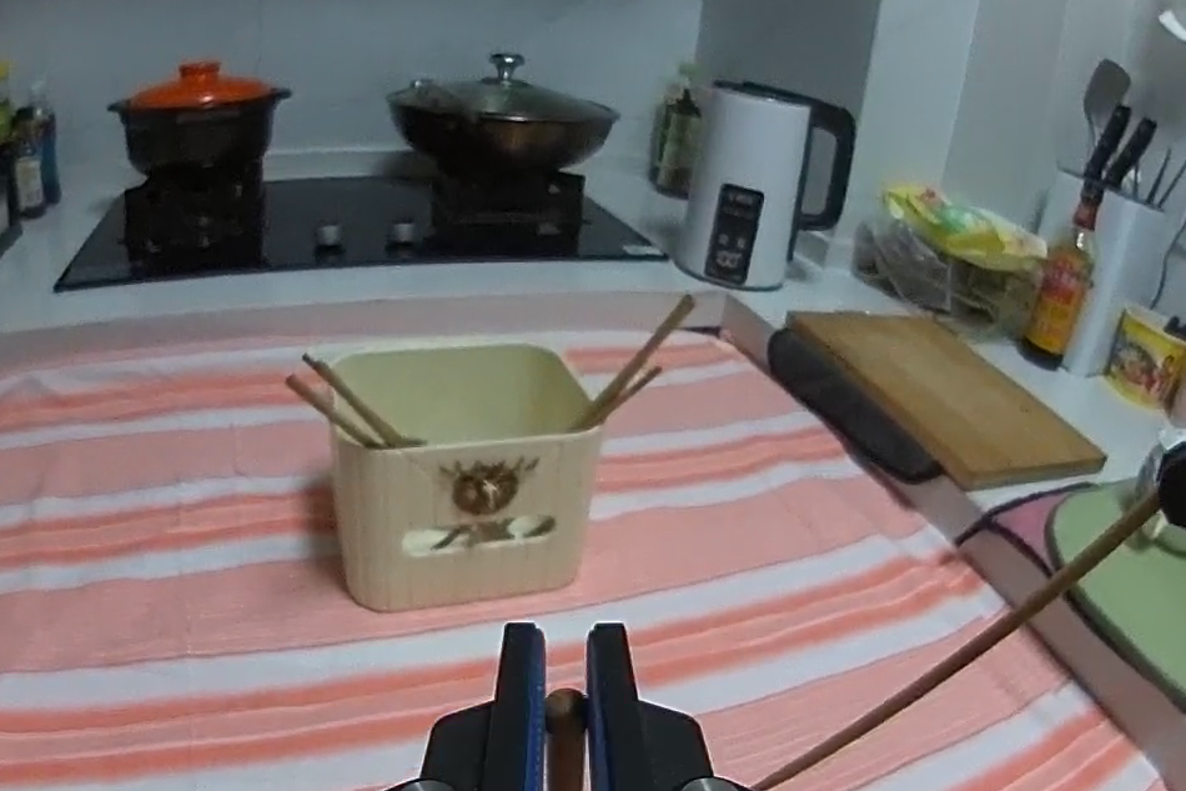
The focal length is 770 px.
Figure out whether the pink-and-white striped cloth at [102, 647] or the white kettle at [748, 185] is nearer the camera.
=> Going with the pink-and-white striped cloth.
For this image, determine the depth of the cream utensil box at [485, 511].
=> About 45.5 centimetres.
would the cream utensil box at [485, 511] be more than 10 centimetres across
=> yes
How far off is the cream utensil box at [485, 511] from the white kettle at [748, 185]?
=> 57.5 centimetres
